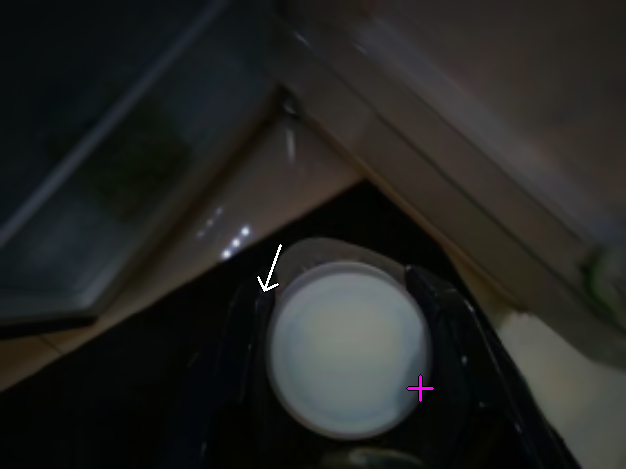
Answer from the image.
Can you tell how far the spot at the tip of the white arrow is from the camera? ~8.9 cm
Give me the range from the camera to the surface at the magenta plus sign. ~7.7 cm
